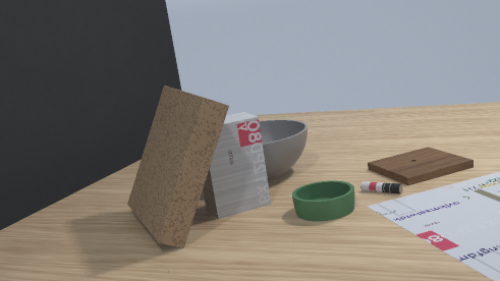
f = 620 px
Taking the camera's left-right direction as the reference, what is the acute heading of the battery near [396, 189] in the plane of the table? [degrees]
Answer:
35
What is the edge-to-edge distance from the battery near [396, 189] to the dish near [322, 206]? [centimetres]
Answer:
3
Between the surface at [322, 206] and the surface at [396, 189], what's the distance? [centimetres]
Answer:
9
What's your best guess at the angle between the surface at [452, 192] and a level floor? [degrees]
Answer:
0
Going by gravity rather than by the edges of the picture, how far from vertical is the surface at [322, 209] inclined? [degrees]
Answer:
4
